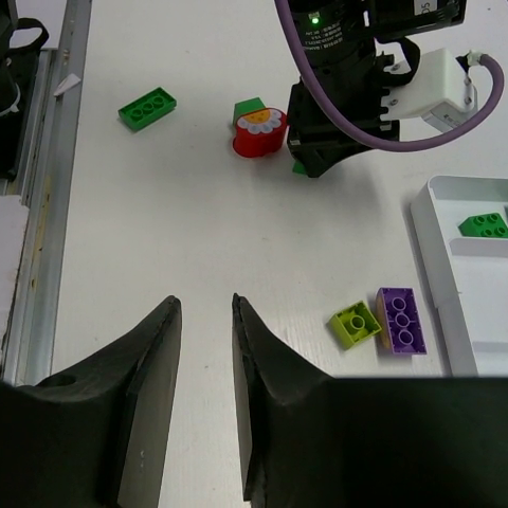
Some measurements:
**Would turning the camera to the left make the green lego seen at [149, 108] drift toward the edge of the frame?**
no

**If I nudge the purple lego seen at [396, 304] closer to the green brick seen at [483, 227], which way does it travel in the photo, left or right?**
right

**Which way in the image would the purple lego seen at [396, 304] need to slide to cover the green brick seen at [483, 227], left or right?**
right

